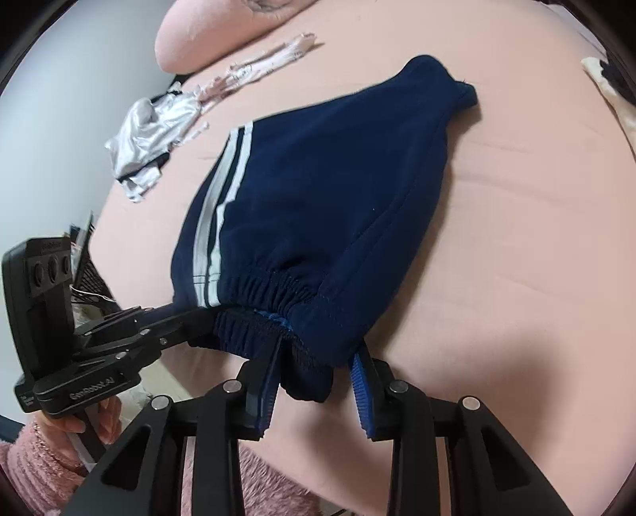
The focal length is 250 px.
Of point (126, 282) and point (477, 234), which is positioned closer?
point (477, 234)

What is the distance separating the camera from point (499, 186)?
130 mm

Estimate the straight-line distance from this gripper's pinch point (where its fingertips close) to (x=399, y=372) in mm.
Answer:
54

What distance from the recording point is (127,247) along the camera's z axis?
39.6 centimetres

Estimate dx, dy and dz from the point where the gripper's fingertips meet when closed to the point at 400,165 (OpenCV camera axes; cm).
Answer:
(5.2, -10.4, 0.6)

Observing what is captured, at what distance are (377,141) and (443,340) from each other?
13.7cm

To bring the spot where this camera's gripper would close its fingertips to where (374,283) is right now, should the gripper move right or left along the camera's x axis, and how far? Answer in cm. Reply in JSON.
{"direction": "right", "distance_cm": 2.8}

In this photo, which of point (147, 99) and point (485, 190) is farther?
point (147, 99)

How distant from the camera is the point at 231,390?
72 mm

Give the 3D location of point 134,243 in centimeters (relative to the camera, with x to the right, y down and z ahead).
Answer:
(-34.5, -5.7, 37.6)

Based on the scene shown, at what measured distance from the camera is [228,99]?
38.6 centimetres

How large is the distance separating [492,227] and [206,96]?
0.574m

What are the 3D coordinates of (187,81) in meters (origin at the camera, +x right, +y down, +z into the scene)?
(-0.593, -0.892, 0.755)

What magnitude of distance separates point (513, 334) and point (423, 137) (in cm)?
13.7

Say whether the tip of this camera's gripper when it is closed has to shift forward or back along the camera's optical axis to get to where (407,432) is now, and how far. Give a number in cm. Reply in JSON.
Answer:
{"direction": "back", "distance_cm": 7.5}

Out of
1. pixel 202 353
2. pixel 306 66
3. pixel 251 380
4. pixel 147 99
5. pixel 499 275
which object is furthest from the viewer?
pixel 147 99

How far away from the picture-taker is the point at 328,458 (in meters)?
0.133

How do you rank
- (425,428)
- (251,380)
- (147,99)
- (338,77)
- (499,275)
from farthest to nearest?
1. (147,99)
2. (338,77)
3. (499,275)
4. (251,380)
5. (425,428)

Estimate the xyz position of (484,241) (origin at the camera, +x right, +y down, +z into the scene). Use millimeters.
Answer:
(108, -20, 128)

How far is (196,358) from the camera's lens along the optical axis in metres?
0.208

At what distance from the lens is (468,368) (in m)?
0.113

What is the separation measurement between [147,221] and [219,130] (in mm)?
211

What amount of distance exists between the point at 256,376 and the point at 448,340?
0.352 feet

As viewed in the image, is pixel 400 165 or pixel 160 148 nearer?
pixel 400 165

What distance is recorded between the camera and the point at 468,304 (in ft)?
0.406

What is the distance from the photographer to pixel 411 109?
14.7 centimetres

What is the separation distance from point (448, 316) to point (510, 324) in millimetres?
42
